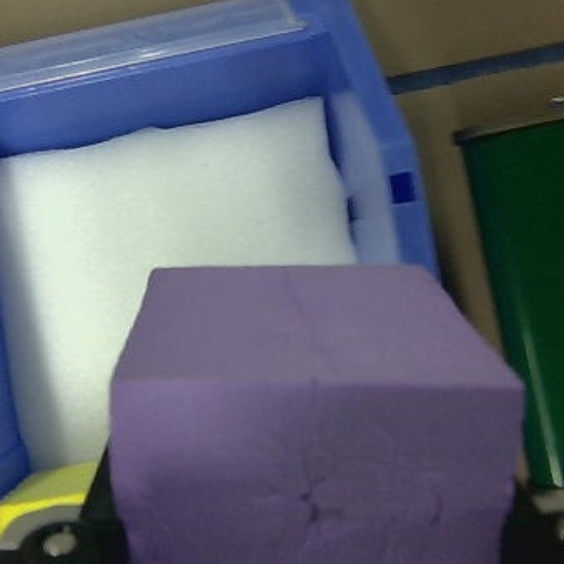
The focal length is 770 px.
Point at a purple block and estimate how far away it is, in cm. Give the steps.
Position in the image: (316, 421)
Endpoints: (112, 422), (519, 422)
Size in pixels = 519 − 112 = 407 px
True size ≈ 5.9 cm
Distance = focal length × true size / size in pixels = 770 × 5.9 / 407 = 11.2 cm
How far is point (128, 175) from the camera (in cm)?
37.1
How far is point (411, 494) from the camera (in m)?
0.12
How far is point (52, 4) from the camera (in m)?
0.40
